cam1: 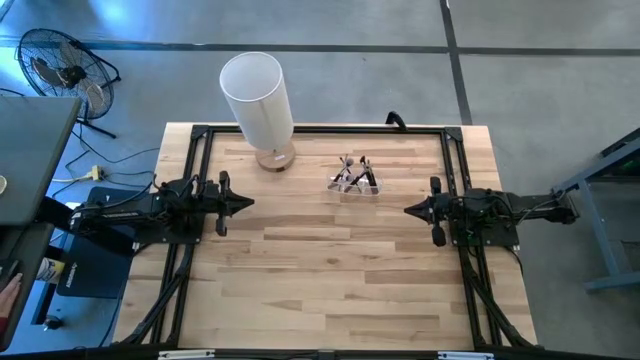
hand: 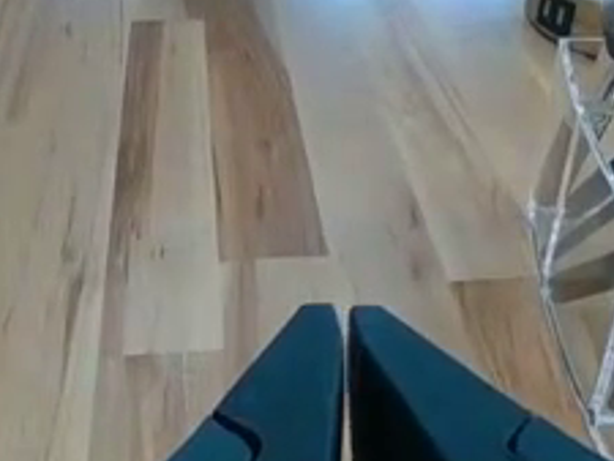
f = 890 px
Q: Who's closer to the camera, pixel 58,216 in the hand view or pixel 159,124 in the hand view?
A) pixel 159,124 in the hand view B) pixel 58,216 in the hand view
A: B)
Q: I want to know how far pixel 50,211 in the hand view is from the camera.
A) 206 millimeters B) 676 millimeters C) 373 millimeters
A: C)
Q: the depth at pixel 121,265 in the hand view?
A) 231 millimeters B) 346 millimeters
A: B)
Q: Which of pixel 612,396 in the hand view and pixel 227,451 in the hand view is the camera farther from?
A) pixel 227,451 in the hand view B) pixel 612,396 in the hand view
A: B)
